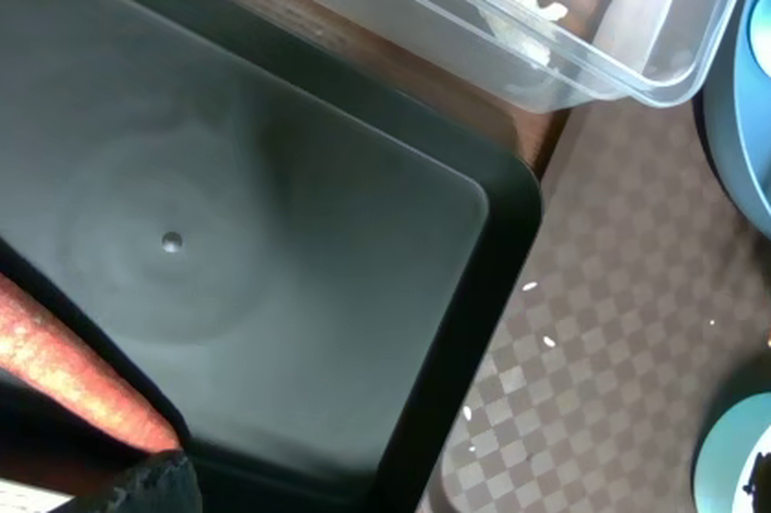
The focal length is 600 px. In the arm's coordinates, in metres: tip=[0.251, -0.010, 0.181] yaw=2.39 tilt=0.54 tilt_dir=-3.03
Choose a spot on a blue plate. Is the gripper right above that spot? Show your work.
Blue plate: at (764, 114)
Spot straight below the gripper: (319, 320)
Error right in the picture ≈ 0.253 m
Error up in the picture ≈ 0.112 m
Picture right, in the arm's axes = (cos(yaw), sin(yaw)) = (cos(2.39), sin(2.39)) = (-0.731, 0.683)
Picture up, in the arm's axes = (-sin(yaw), cos(yaw)) = (-0.683, -0.731)
Move = error right × picture right + error up × picture up = 0.253 × (-0.731, 0.683) + 0.112 × (-0.683, -0.731) = (-0.261, 0.091) m
Goal = tip + move = (0.251, -0.010) + (-0.261, 0.091) = (-0.010, 0.081) m
Distance to move = √((-0.261)² + 0.091²) = 0.276 m
Lined up (within 0.02 m)? 0.276 ≥ 0.02, so no
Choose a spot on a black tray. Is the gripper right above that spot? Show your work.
Black tray: at (269, 230)
Spot straight below the gripper: (319, 320)
Error right in the picture ≈ -0.021 m
Error up in the picture ≈ 0.041 m
Picture right, in the arm's axes = (cos(yaw), sin(yaw)) = (cos(2.39), sin(2.39)) = (-0.731, 0.683)
Picture up, in the arm's axes = (-sin(yaw), cos(yaw)) = (-0.683, -0.731)
Move = error right × picture right + error up × picture up = -0.021 × (-0.731, 0.683) + 0.041 × (-0.683, -0.731) = (-0.013, -0.044) m
Goal = tip + move = (0.251, -0.010) + (-0.013, -0.044) = (0.238, -0.054) m
Distance to move = √((-0.013)² + (-0.044)²) = 0.046 m
Lined up (within 0.02 m)? 0.046 ≥ 0.02, so no
